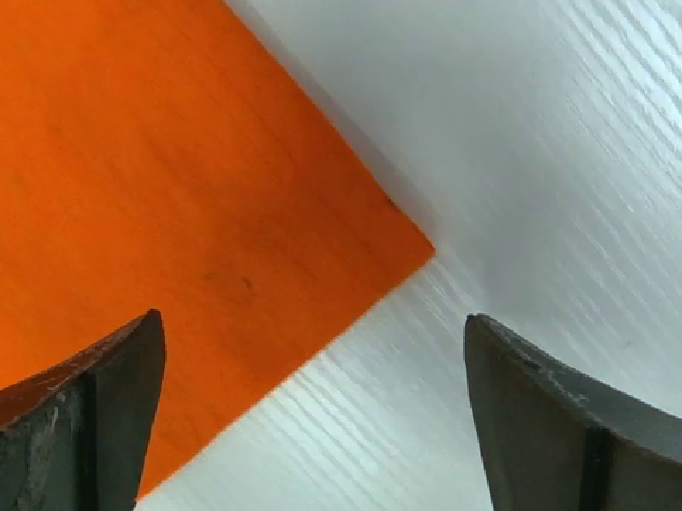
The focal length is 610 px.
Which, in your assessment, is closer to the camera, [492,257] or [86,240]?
[492,257]

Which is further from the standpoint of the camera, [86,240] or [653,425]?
[86,240]

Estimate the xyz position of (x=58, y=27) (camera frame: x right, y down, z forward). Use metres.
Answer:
(-0.080, -0.065, 0.169)

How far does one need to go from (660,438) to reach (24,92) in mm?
183

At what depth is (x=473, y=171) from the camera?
15.0cm

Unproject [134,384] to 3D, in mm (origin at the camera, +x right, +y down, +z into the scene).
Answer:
(-41, 26, 122)

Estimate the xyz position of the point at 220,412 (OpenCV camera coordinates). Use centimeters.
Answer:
(-3.8, 4.9, 19.2)

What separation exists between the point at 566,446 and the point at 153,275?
0.435 ft

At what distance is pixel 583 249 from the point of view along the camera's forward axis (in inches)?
5.84

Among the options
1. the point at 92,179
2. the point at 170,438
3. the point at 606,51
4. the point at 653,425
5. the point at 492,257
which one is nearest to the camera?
the point at 653,425

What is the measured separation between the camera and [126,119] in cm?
17.1

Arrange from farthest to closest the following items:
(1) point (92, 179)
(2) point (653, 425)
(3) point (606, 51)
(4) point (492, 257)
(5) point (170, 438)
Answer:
1. (5) point (170, 438)
2. (1) point (92, 179)
3. (4) point (492, 257)
4. (3) point (606, 51)
5. (2) point (653, 425)

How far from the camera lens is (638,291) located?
0.148m

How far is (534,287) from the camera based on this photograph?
154mm

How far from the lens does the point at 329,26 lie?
0.149m

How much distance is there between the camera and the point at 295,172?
16.2cm

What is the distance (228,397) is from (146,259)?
0.049 meters

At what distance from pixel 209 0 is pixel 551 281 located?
113 mm

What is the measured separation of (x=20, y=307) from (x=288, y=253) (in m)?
0.100

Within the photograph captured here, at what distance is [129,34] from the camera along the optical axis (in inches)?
6.45

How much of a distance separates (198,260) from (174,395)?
0.157ft

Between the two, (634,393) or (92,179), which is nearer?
(634,393)

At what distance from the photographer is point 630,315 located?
0.491ft
